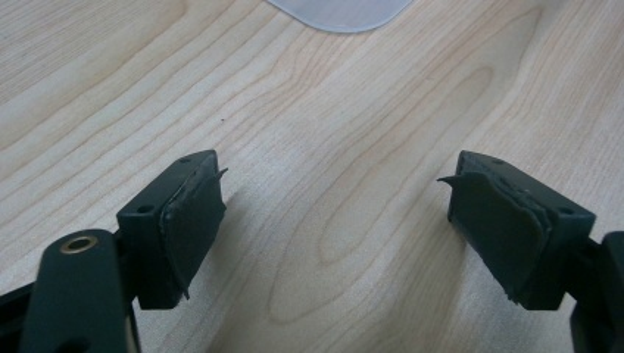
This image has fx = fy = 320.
Can you tell how far the surface at x=474, y=228 is from the camera?
The depth is 8.0 cm.

Can you tell how far the surface at x=172, y=311 is from the camera?
The depth is 9.0 cm.

Can you tell how far the surface at x=131, y=130 is from the camera?
The depth is 11.6 cm.

Can you tell how far the surface at x=384, y=175 is from the camera?
The depth is 10.9 cm.

Can you tell how far the surface at x=568, y=31 is from the camera?
The depth is 13.9 cm.

Can you tell how far the surface at x=202, y=116 is from the camera?
The depth is 11.9 cm.

What's the z-distance of the surface at x=383, y=108 from the camera?
The depth is 12.1 cm.

